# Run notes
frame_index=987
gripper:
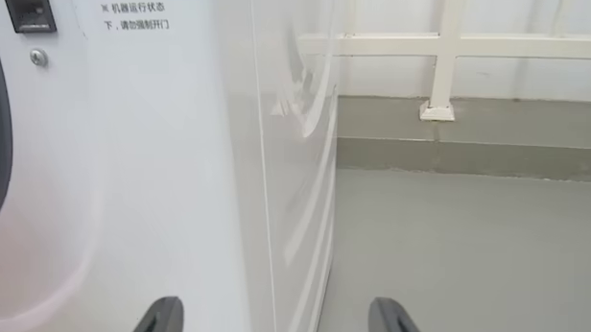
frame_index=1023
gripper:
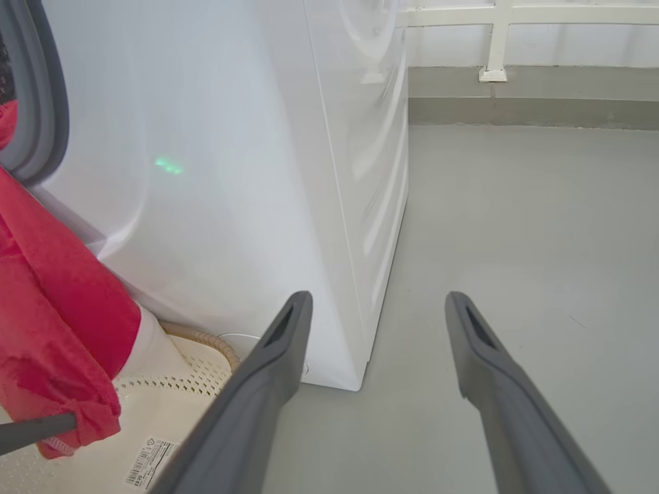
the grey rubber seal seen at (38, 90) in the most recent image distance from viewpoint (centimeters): 23
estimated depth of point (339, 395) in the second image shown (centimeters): 44
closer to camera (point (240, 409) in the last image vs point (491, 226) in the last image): point (240, 409) in the last image
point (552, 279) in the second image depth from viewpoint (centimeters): 51
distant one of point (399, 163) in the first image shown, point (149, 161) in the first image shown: point (399, 163) in the first image shown
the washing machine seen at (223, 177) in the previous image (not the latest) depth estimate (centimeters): 24
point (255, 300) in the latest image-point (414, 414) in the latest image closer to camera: point (255, 300) in the latest image
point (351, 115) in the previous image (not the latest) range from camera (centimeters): 123
